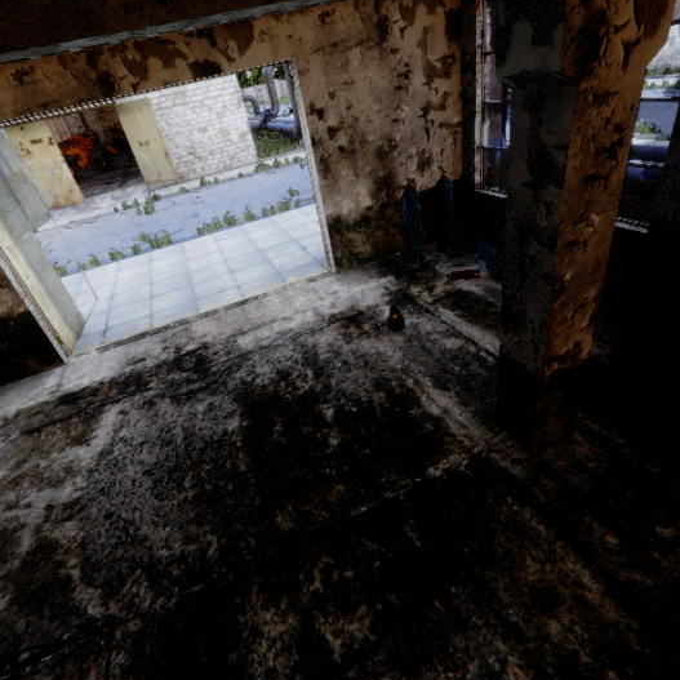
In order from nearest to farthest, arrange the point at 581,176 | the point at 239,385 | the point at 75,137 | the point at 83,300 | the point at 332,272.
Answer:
the point at 581,176, the point at 239,385, the point at 332,272, the point at 83,300, the point at 75,137

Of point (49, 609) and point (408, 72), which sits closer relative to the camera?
point (49, 609)

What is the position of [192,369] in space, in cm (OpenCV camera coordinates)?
(-244, 49, 676)

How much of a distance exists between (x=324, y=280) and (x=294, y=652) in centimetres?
670

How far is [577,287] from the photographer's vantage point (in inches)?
132

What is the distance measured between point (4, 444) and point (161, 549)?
3.70 meters

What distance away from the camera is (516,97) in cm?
295

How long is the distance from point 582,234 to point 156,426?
17.9ft

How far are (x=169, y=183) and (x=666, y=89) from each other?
1001 inches

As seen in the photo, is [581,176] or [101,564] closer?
[581,176]

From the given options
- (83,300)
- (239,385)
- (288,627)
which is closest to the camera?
(288,627)

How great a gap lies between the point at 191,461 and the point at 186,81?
19.1 ft

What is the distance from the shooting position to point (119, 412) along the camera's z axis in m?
6.13

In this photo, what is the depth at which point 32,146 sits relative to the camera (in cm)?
1988

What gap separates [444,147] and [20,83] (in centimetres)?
720

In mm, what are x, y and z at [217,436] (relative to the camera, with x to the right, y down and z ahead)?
(-1601, 1259, 5324)

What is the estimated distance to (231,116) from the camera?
23.2m

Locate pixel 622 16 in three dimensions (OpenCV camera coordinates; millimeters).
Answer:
(1620, -1860, 2432)

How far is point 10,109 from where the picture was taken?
579 cm

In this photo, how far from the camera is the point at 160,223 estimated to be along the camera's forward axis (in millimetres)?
16070

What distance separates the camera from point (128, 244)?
14.1m

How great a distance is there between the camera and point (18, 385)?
7.32m

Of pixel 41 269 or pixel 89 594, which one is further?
pixel 41 269
